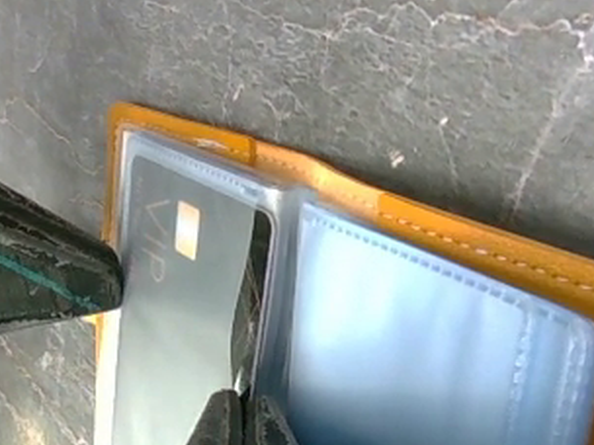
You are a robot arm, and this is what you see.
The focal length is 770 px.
Which one is deeper in the image, the spot at pixel x=84, y=2 or the spot at pixel x=456, y=112? The spot at pixel x=84, y=2.
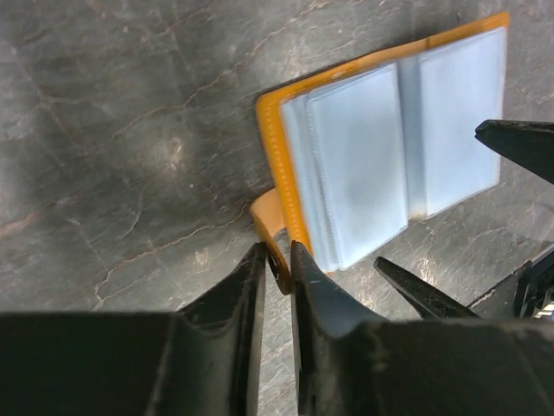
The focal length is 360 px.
Which one is deeper in the image, the spot at pixel x=417, y=120 or the spot at pixel x=489, y=311? The spot at pixel x=489, y=311.
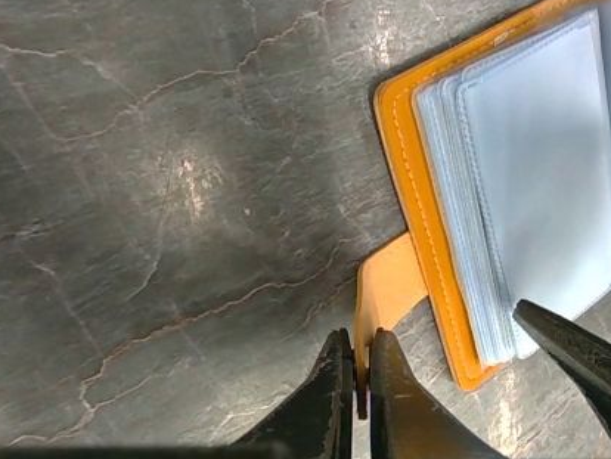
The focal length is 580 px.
Which one is deeper in the image, the spot at pixel x=459, y=31 or the spot at pixel x=136, y=87? The spot at pixel x=459, y=31.
